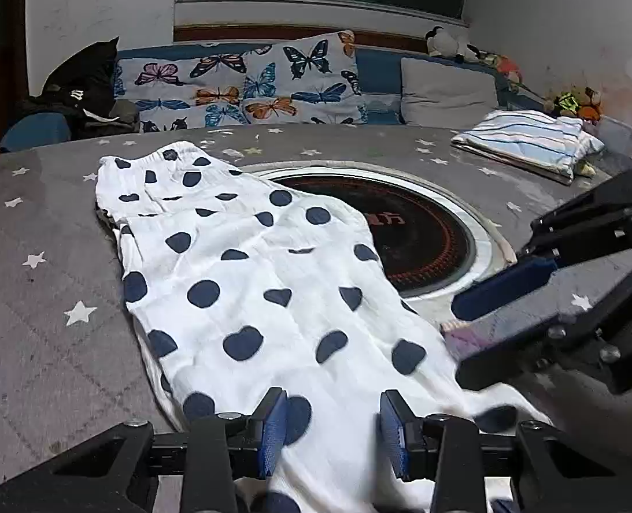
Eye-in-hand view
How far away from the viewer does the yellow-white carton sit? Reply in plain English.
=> I'd need a view that shows the yellow-white carton, and this one doesn't.
Give a pixel on the grey star-patterned table, and its distance along the optical axis in cm.
=> (13,339), 22.6 cm
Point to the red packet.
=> I don't see the red packet anywhere in the frame.
Give a pixel on the round black hotplate, and its distance along the optical axis in cm.
=> (422,241), 37.7 cm
Find how much deeper the folded striped cloth at pixel (528,142) is than pixel (480,387) in this image. Reply in plain English.
=> That's about 43.4 cm.
How far is pixel (173,180) from me, looking through this camera? Reply in plain English.
=> It's 41.7 cm away.
